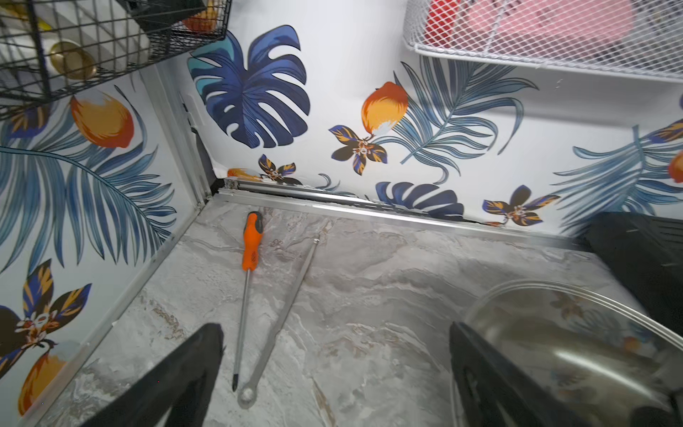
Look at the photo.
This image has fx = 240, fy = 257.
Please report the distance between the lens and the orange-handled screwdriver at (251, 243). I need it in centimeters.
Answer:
About 39.8 centimeters
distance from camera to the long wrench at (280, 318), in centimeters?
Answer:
About 33.0 centimeters
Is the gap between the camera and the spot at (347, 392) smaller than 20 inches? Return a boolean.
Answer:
True
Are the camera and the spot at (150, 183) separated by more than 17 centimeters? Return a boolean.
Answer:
True
